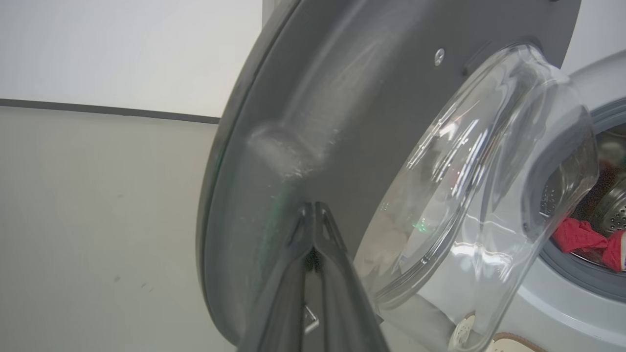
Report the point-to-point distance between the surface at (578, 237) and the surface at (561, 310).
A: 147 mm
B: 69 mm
A
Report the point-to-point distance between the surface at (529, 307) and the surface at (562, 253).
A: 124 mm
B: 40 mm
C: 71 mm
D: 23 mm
A
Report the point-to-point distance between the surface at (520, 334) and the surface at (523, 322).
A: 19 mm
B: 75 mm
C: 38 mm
C
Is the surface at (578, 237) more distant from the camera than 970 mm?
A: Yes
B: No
B
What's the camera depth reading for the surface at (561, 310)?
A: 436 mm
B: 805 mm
A
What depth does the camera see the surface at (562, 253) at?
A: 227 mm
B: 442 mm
B
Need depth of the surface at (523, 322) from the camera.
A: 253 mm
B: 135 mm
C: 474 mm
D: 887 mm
C
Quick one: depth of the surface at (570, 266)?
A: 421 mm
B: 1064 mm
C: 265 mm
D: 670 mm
A
